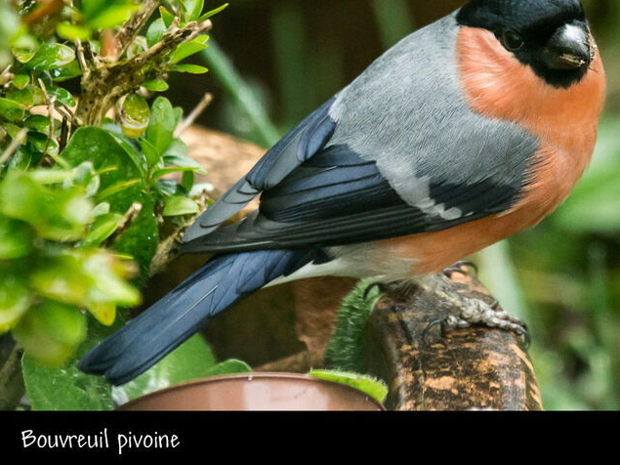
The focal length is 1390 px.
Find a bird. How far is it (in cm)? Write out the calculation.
Pixel: (399, 167)
Endpoints: (83, 370), (595, 42)
Apparent size = √((595 - 83)² + (370 - 42)²) = 608 px
Actual size ≈ 15.3 cm
Depth = focal length · actual size / apparent size = 1390 · 15.3 / 608 = 35.0 cm
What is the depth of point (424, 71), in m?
0.359
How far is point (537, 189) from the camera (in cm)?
35.8
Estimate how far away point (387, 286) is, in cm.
35.8
